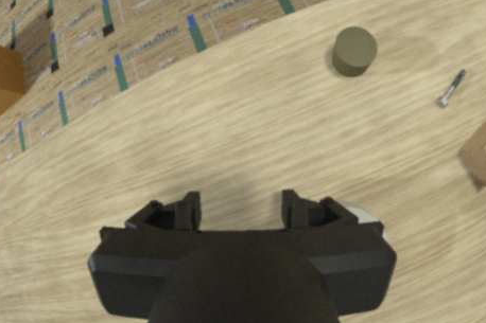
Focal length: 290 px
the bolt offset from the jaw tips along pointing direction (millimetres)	16
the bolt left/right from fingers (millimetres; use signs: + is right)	+149
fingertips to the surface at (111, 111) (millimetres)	138
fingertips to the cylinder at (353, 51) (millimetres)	116
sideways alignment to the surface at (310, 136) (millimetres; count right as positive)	+47
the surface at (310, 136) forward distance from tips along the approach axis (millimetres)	34
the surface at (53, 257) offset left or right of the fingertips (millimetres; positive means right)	-187
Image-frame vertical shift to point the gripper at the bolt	up
